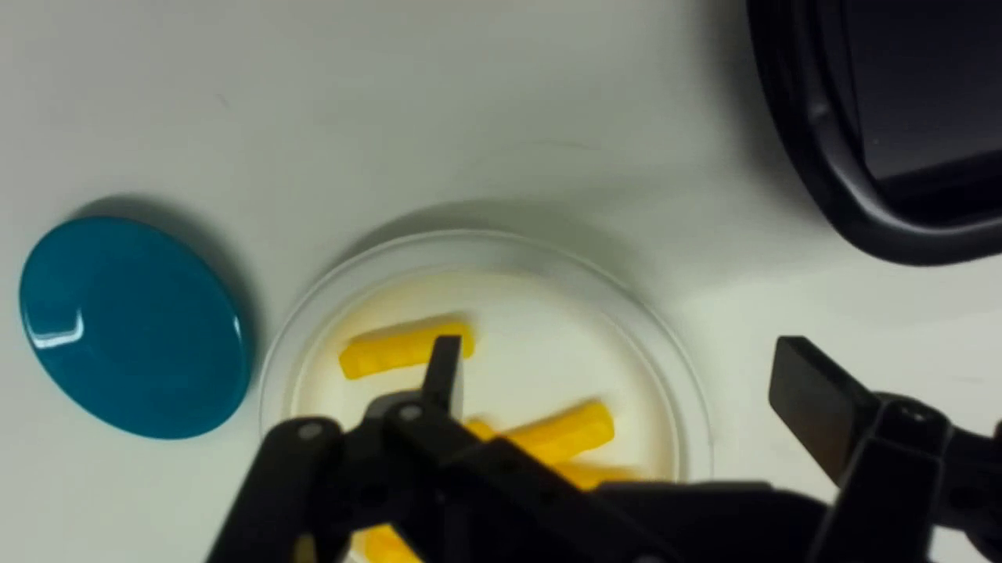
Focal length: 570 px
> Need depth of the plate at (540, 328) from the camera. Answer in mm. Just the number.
218
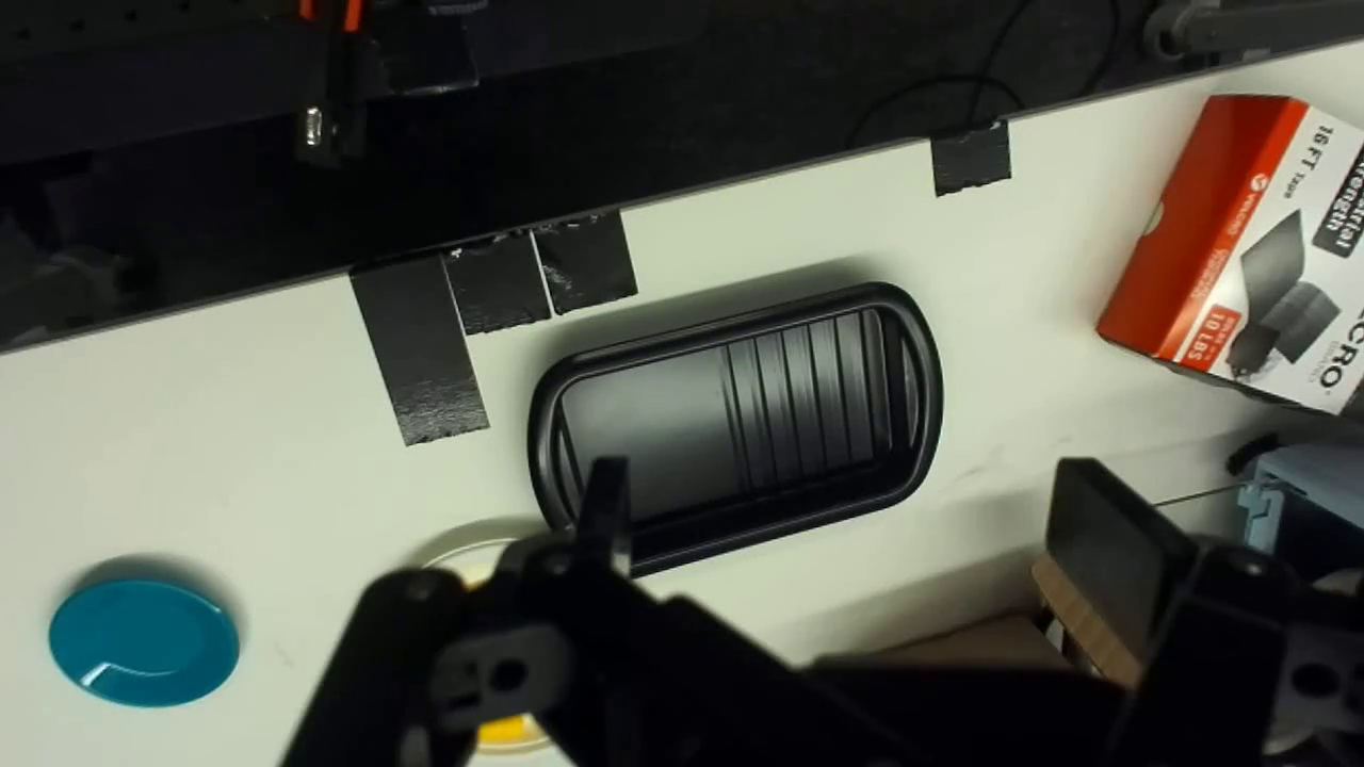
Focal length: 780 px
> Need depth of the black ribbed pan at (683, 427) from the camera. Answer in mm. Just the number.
485
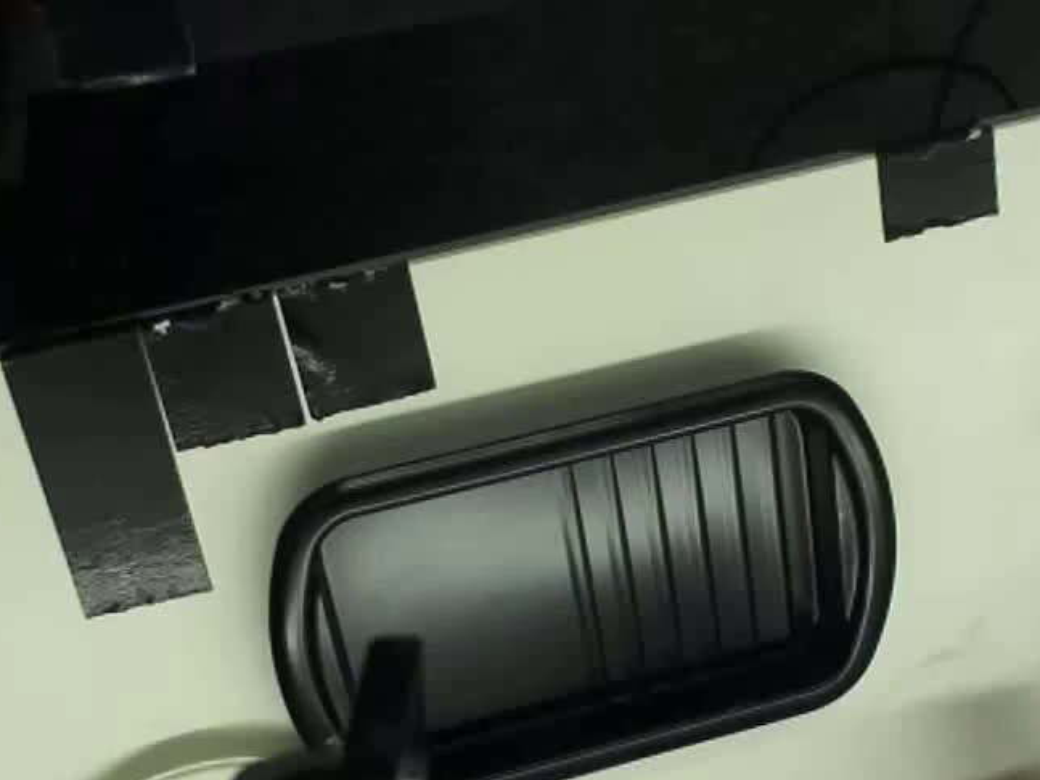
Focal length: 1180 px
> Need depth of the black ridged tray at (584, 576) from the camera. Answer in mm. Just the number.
491
